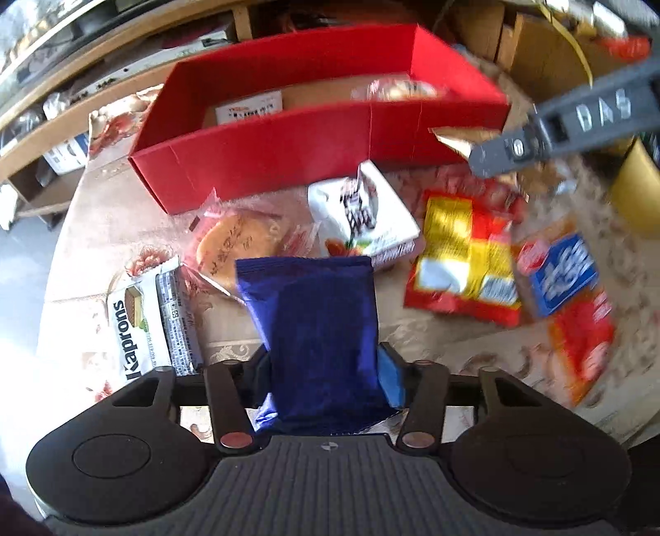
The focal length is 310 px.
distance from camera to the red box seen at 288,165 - 8 inches
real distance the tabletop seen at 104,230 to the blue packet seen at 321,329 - 9 inches
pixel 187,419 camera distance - 6 inches
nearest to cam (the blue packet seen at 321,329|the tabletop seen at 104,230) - The blue packet
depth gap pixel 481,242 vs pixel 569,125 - 4 inches
